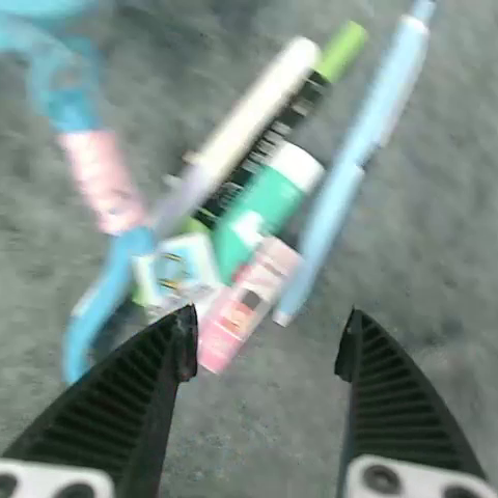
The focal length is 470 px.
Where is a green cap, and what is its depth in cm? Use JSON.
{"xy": [342, 49], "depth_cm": 18.8}
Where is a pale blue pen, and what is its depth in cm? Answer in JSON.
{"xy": [393, 83], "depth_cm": 19.4}
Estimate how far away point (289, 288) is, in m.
0.199
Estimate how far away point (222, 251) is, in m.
0.182
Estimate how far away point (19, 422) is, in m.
0.196
